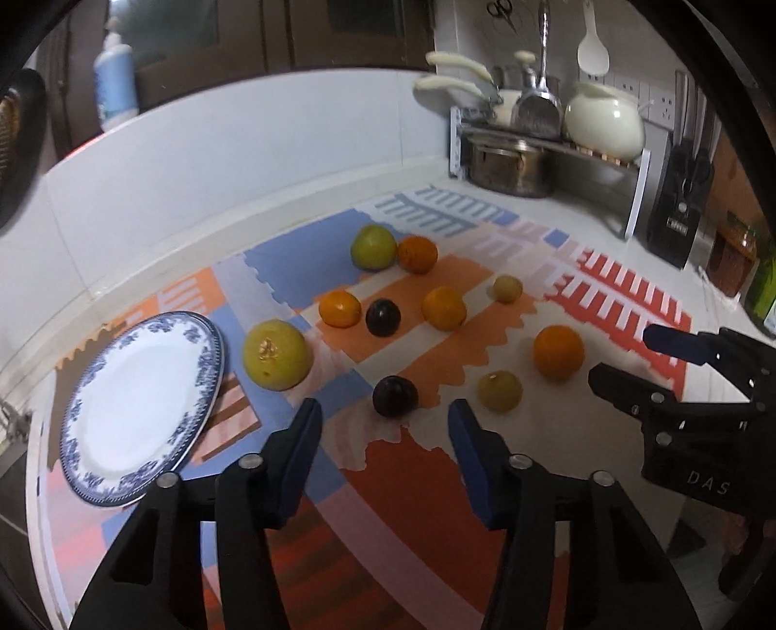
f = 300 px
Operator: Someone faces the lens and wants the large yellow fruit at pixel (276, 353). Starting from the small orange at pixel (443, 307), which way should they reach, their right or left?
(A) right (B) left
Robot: A
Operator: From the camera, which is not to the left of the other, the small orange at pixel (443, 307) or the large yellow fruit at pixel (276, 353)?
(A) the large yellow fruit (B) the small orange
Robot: B
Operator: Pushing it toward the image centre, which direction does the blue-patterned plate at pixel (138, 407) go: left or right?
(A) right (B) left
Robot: A
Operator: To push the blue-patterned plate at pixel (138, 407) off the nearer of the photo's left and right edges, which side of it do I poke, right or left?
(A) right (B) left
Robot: A
